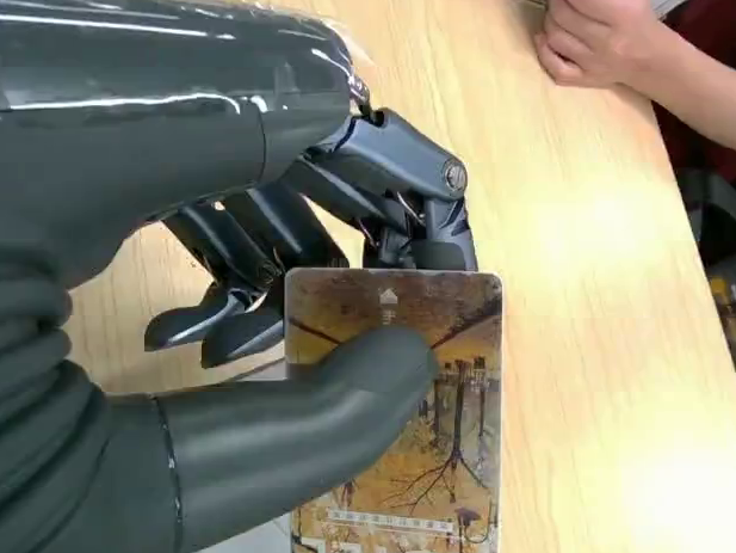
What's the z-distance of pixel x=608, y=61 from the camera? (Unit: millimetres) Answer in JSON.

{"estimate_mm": 390}

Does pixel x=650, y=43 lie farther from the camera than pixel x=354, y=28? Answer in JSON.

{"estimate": true}

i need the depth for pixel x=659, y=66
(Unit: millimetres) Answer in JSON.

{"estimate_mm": 393}

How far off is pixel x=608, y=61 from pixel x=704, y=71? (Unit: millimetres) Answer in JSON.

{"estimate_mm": 87}

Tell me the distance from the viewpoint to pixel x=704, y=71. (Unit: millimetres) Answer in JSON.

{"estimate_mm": 395}

